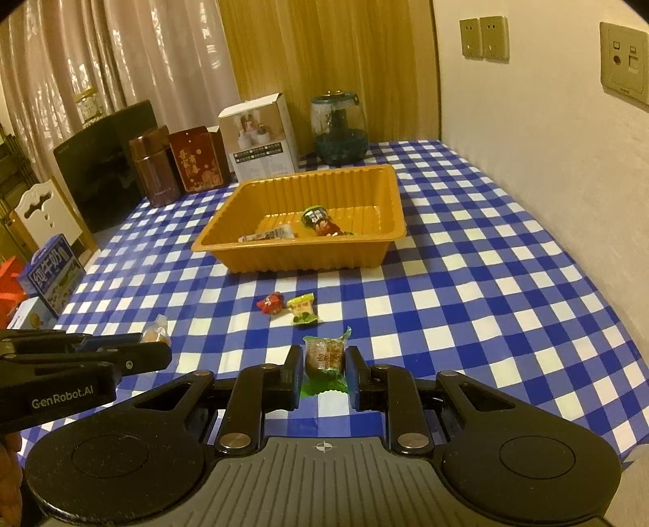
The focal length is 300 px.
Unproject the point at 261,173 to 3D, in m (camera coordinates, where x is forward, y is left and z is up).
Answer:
(0.636, 0.138, 0.237)

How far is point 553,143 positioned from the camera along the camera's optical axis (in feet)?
1.021

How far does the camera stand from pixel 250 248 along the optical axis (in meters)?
0.370

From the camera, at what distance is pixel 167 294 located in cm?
41.5

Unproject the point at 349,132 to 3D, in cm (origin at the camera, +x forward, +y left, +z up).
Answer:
(61.0, -5.6, 32.4)

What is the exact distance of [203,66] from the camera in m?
1.187

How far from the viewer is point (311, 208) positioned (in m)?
0.475

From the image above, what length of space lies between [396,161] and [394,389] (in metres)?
0.647

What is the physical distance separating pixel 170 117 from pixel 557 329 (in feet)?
5.927

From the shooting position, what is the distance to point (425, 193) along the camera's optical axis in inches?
20.07

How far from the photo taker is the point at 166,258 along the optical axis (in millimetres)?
489

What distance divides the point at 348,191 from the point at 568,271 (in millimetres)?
366

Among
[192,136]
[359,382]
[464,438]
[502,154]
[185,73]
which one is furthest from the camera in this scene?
[185,73]

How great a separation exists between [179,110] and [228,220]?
1.344 meters

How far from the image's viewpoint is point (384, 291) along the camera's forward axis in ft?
1.148

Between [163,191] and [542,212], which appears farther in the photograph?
[163,191]

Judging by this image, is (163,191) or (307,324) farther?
(163,191)

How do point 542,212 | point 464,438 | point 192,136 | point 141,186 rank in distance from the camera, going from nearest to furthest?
point 464,438 < point 542,212 < point 192,136 < point 141,186

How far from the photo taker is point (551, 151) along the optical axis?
0.323m

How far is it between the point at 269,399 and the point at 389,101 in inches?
30.52

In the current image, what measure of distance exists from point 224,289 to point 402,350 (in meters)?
0.252

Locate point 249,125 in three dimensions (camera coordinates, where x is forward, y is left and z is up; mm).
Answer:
(558, 154, 321)
